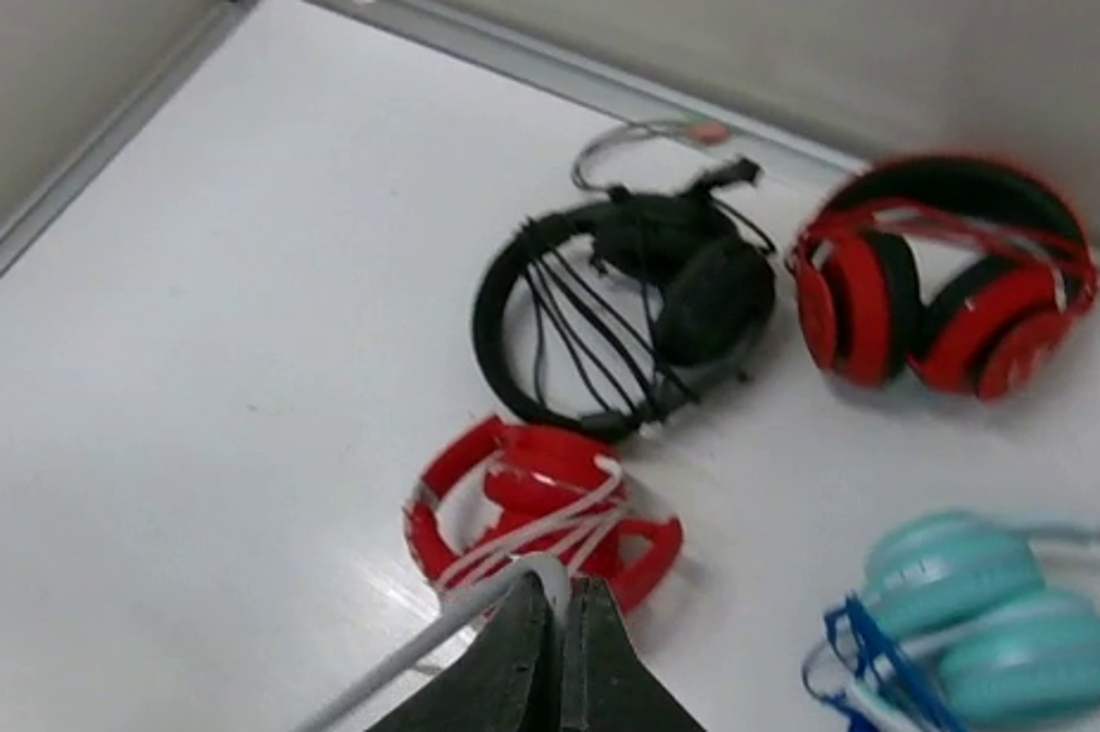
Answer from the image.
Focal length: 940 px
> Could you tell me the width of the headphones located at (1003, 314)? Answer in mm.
168 millimeters.
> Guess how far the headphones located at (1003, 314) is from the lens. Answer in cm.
48.3 centimeters.
